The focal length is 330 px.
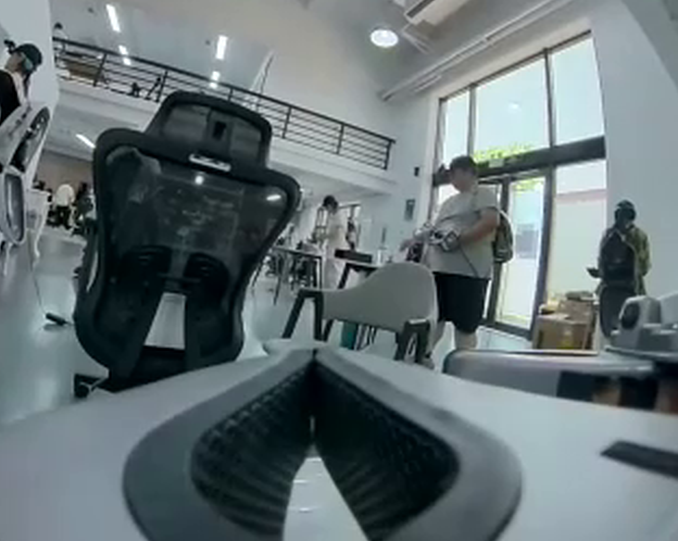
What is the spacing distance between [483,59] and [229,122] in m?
5.846

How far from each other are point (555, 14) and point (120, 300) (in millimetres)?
5849

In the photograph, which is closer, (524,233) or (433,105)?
(524,233)

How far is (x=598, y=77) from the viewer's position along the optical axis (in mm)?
3080

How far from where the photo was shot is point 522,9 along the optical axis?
351.4 cm

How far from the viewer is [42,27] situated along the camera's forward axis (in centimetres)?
186.7

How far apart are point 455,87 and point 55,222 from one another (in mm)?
8009

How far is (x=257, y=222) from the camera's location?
846 mm

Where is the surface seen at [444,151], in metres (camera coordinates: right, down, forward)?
(2.151, -2.319, 6.142)

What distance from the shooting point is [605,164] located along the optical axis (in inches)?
133.56

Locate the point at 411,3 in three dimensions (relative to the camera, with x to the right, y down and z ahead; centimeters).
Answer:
(122.3, -402.4, 394.6)

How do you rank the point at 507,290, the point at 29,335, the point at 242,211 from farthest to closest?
the point at 507,290 > the point at 29,335 > the point at 242,211

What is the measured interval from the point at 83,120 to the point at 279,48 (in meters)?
3.958

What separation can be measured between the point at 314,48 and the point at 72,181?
5.538 metres

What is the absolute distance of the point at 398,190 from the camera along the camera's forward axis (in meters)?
6.741

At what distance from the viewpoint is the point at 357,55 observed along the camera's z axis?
605.4 cm

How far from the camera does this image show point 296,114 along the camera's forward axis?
591.5cm

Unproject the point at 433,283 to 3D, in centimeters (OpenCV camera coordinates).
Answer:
(34.1, 5.3, 119.5)

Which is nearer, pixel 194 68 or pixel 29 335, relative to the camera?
pixel 29 335

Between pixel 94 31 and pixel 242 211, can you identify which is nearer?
pixel 242 211

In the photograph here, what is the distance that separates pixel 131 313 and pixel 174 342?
0.465 ft

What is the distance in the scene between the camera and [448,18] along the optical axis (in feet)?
15.558

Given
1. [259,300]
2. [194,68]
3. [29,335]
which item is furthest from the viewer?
[194,68]
